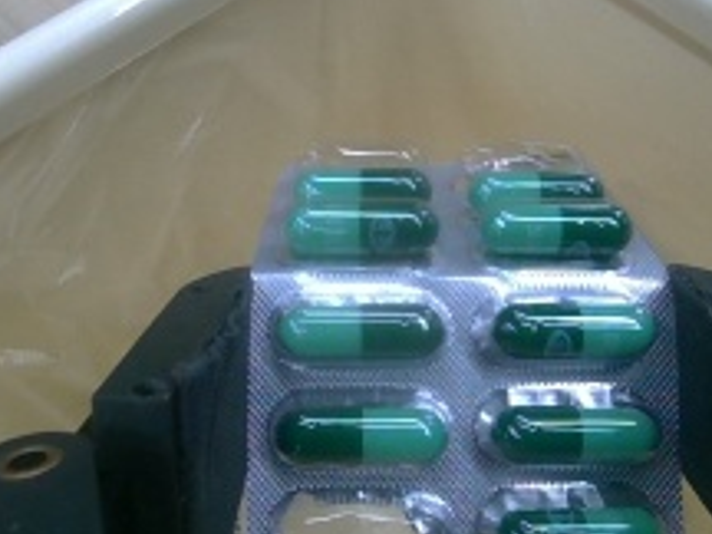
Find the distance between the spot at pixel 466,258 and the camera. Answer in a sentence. The spot at pixel 466,258 lies at roughly 9.4 centimetres from the camera.
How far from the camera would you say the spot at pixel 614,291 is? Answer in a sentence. Looking through the camera, the spot at pixel 614,291 is about 9.0 centimetres away.
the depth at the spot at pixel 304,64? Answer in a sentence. From the viewpoint of this photo, the spot at pixel 304,64 is 15.5 centimetres away.
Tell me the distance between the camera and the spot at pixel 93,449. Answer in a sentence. The range from the camera to the spot at pixel 93,449 is 6.7 centimetres.
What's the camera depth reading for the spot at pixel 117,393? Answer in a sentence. From where the picture was taken, the spot at pixel 117,393 is about 6.8 centimetres away.
